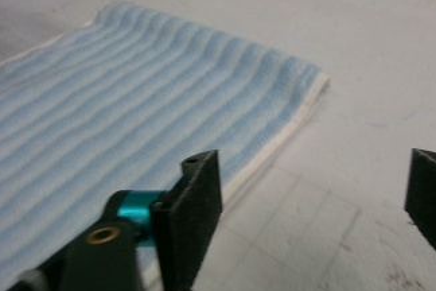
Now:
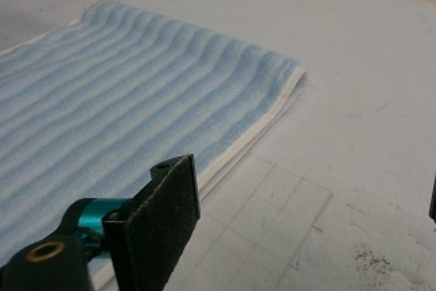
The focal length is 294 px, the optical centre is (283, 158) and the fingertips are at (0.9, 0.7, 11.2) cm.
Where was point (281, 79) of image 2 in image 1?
[304, 86]
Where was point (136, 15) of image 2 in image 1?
[151, 16]
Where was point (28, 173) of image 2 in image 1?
[49, 184]
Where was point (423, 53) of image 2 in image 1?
out of view
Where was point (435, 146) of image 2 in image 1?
out of view
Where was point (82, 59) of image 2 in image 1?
[98, 64]
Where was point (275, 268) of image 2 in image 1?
[304, 290]
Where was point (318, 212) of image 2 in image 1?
[346, 229]
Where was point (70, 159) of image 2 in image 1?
[90, 171]
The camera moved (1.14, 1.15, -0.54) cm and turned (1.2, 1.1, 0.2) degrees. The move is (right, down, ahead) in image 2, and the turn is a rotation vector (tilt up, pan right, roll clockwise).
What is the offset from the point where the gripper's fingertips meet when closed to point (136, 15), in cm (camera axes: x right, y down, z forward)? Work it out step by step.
Same point in image 1: (151, 16)
Lens distortion: small
Without the rotation = (151, 16) rotated by (-1.2, -1.1, -0.2) degrees = (145, 23)
Parallax in x = 145 - 136 = 9 px, too small to triangulate
Estimated depth: about 28.1 cm
Right of the camera: about -14.2 cm
Down from the camera: about -13.8 cm
From the fingertips = (right, down, depth) - fingertips = (-14.2, -13.8, 28.1) - (0.9, 0.7, 11.2) = (-15.1, -14.5, 16.9) cm
Between the fingers? no
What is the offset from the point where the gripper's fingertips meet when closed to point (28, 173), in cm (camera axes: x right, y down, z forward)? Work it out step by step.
Same point in image 1: (49, 184)
Lens distortion: small
Without the rotation = (49, 184) rotated by (-1.2, -1.1, -0.2) degrees = (39, 192)
Parallax in y = 192 - 173 = 19 px
Pixels from centre = 192 - 158 = 34 px
Depth = (focal length * move down - pixels from centre * move ahead) / parallax = (294 * 1.15 - 34 * (-0.54)) / 19 = (338.1 - (-18.36)) / 19 = 356.46 / 19 = 18.8 cm
Right of the camera: about -16.5 cm
Down from the camera: about 0.9 cm
From the fingertips = (right, down, depth) - fingertips = (-16.5, 0.9, 18.8) - (0.9, 0.7, 11.2) = (-17.4, 0.2, 7.6) cm
Between the fingers? no
